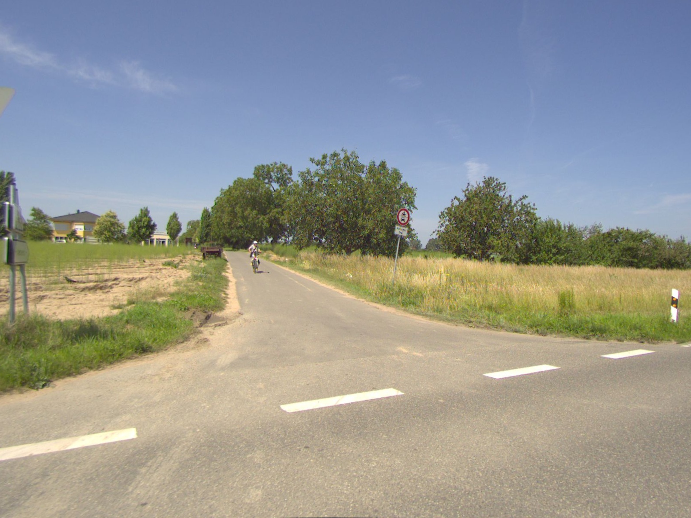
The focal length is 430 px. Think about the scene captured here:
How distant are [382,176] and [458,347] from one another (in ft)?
75.1

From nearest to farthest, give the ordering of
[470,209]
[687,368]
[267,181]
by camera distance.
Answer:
1. [687,368]
2. [470,209]
3. [267,181]

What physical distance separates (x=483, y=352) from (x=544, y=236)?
113 ft

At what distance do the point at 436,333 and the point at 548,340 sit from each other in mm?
2274

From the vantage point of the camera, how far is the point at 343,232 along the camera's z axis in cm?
3119

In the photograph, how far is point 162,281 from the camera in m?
15.5

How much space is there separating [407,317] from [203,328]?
5111 millimetres

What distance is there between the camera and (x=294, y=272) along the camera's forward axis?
24726 mm

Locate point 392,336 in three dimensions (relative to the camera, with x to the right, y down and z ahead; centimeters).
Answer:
(91, 147, 837)

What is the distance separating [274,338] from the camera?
7.89 metres

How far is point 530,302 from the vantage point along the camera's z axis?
13.8 metres

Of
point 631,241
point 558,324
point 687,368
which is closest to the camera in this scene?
point 687,368

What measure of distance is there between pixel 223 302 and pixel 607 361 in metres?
9.37

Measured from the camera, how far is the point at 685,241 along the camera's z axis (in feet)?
156

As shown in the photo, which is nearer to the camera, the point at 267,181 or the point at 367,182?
the point at 367,182

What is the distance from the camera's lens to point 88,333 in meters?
6.85

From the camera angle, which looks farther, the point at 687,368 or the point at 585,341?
the point at 585,341

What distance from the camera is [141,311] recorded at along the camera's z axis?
8754 mm

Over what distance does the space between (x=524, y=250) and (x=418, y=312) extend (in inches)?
1184

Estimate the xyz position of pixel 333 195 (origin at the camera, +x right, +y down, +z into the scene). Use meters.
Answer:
(-0.86, -4.29, 30.10)

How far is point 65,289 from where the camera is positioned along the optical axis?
1139 centimetres

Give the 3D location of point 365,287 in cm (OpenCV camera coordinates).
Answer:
(80, 113, 1760)
